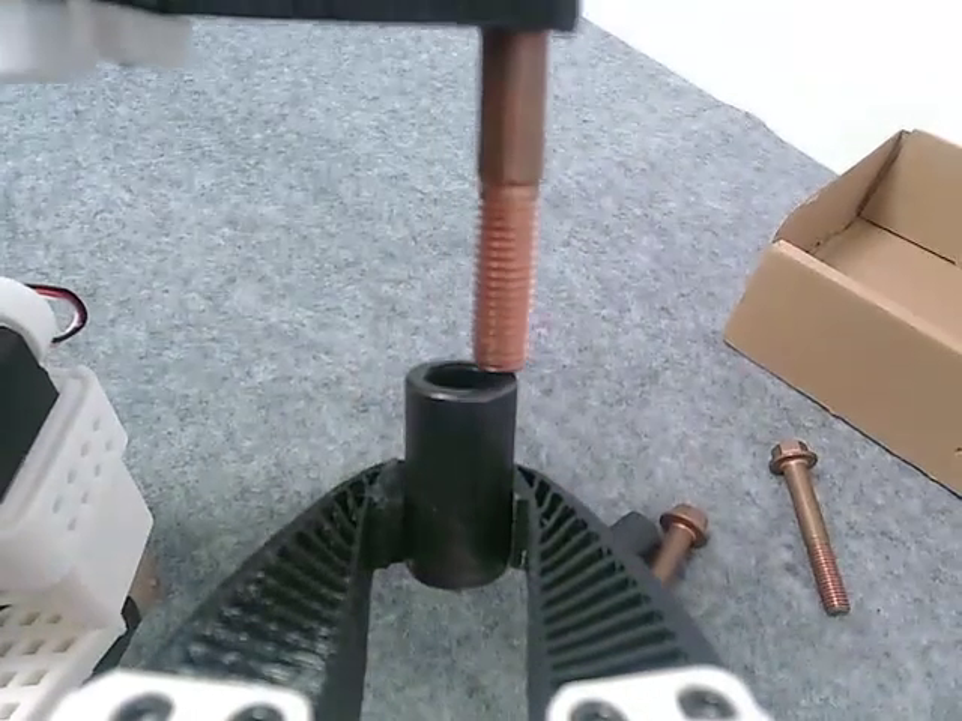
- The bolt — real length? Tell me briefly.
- I'd say 5.6 centimetres.
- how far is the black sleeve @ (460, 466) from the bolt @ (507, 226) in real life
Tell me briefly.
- Best guess: 4.1 centimetres.
